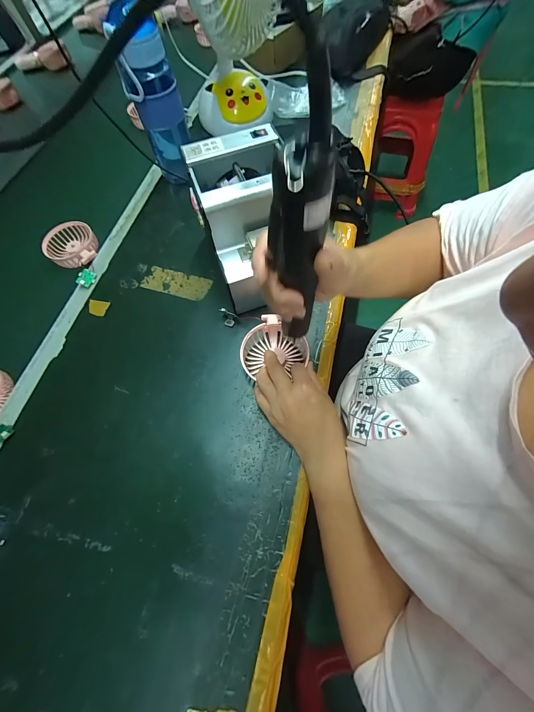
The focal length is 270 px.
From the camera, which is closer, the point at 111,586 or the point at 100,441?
the point at 111,586

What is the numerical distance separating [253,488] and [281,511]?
0.041m

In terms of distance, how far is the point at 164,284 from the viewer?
0.441m

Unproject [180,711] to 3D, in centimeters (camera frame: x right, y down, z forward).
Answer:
(-8.2, 33.4, 25.5)

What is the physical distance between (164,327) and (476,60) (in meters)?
1.376

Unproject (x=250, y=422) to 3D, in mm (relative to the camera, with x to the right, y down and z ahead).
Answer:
(-21, 87, 355)

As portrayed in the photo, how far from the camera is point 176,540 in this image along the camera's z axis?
306mm

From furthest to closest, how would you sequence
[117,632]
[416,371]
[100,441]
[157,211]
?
[157,211] → [100,441] → [117,632] → [416,371]

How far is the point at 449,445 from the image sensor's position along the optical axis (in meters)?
0.211

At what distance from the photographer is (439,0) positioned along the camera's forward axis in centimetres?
79.7

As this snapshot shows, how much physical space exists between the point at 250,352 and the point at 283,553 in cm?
24.3

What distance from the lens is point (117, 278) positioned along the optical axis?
45.0cm

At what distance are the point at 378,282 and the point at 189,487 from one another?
32.8 centimetres

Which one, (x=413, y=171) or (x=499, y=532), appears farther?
(x=413, y=171)

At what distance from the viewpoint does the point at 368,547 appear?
270mm

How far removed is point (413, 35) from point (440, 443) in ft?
4.469

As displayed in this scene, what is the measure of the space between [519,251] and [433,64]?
117.2cm

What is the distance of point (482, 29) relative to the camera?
0.827m

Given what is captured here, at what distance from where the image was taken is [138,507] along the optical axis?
0.321m

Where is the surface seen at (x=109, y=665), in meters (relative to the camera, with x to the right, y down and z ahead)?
(-0.158, 0.310, 0.272)

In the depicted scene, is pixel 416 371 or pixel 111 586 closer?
pixel 416 371

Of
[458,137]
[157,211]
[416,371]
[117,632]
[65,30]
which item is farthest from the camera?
[458,137]

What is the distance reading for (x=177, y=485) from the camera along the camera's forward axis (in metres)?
0.330
